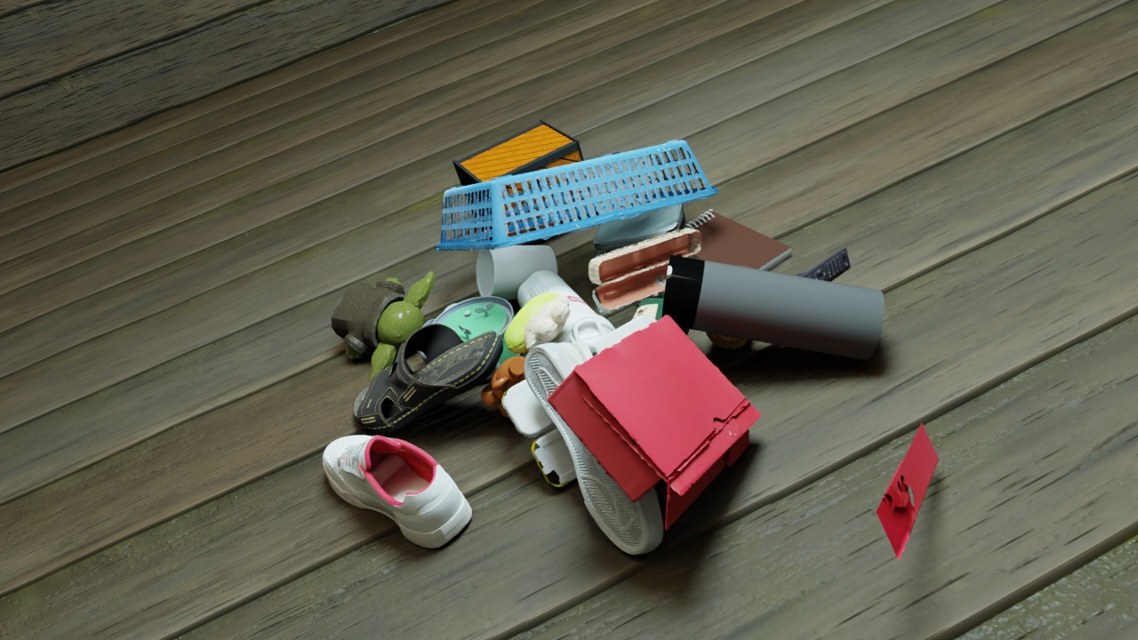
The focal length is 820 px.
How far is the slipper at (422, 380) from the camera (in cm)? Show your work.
Opposite edges: (353, 416), (499, 334)
Actual size parallel to the image plane ≈ 21.3 cm
Size in pixels = √((499 - 353)² + (416 - 334)²) = 167 px
Distance from the camera = focal length × actual size / size in pixels = 820 × 21.3 / 167 = 104.6 cm
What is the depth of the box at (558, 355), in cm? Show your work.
Opposite edges: (522, 434), (643, 315)
Actual size parallel to the image plane ≈ 19.4 cm
Size in pixels = √((643 - 522)² + (434 - 315)²) = 170 px
Distance from the camera = focal length × actual size / size in pixels = 820 × 19.4 / 170 = 93.6 cm
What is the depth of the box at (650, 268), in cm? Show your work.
Opposite edges: (589, 279), (701, 239)
Actual size parallel to the image plane ≈ 15.7 cm
Size in pixels = √((701 - 589)² + (279 - 239)²) = 119 px
Distance from the camera = focal length × actual size / size in pixels = 820 × 15.7 / 119 = 108.2 cm
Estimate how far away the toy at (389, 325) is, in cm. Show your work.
Opposite edges: (430, 272), (358, 359)
Actual size parallel to the image plane ≈ 16.8 cm
Size in pixels = √((430 - 358)² + (359 - 272)²) = 113 px
Distance from the camera = focal length × actual size / size in pixels = 820 × 16.8 / 113 = 121.9 cm
